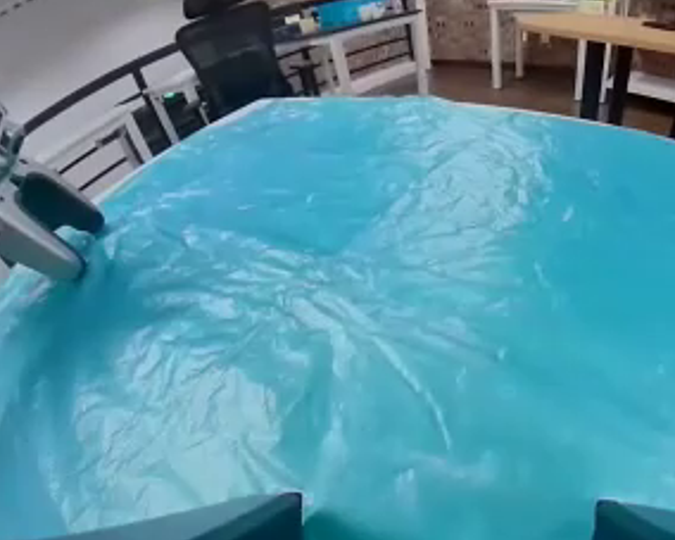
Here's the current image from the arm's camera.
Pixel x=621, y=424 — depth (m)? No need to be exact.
About 0.08 metres

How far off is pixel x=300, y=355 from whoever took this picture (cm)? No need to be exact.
About 16 centimetres

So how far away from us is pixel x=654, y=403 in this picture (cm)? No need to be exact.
About 8 centimetres

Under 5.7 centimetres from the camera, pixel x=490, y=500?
No

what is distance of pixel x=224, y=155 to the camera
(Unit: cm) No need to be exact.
About 42 centimetres

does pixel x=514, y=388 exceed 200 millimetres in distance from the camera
No

